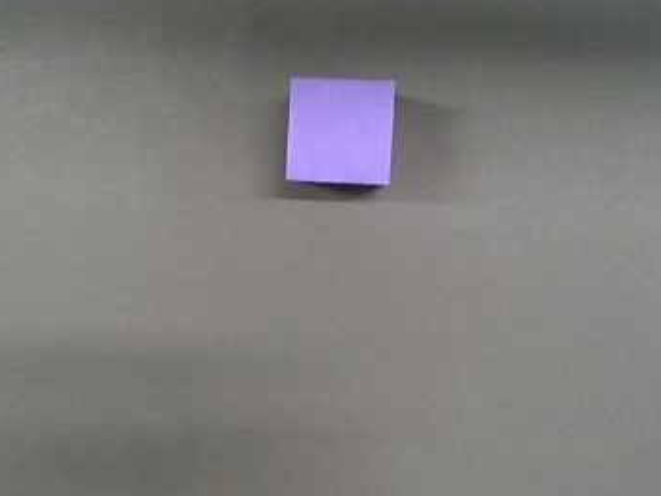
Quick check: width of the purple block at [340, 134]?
~2.4 inches
